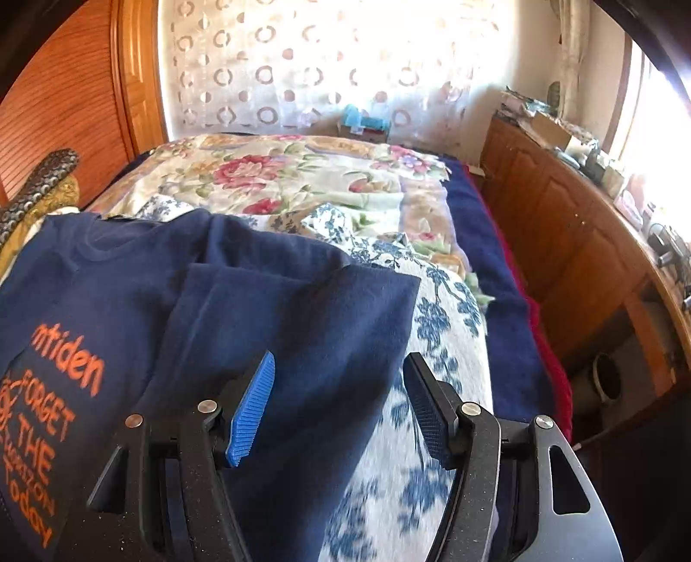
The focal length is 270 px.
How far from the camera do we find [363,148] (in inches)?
39.53

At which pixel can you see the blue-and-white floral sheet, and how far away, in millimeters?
(432,329), 157 millimeters

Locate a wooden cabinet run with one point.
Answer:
[575, 242]

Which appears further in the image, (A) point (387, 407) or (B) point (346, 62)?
(B) point (346, 62)

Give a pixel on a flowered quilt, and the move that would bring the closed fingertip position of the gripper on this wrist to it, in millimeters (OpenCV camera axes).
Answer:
(281, 173), offset (-203, -425, 714)

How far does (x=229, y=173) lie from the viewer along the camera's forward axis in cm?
83.9

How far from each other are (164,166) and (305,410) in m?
1.17

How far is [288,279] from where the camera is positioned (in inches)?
6.00

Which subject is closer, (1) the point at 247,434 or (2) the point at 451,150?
(1) the point at 247,434

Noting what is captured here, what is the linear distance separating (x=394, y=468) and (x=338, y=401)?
0.145ft

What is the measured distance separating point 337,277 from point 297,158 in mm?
924

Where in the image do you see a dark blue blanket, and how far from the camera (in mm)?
(488, 260), 611 mm

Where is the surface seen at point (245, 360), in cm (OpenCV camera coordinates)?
(-4.7, 3.7, 12.2)

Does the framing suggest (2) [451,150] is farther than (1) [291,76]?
Yes

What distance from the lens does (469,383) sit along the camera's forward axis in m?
0.13

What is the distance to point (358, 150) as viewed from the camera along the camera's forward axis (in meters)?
0.99

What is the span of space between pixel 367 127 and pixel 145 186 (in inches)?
51.87

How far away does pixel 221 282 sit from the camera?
0.14 meters

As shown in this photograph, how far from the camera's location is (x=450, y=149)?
161.0cm

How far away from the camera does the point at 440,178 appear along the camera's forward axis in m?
0.91

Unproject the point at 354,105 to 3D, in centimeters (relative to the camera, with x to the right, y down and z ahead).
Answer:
(10.1, -121.4, 148.2)
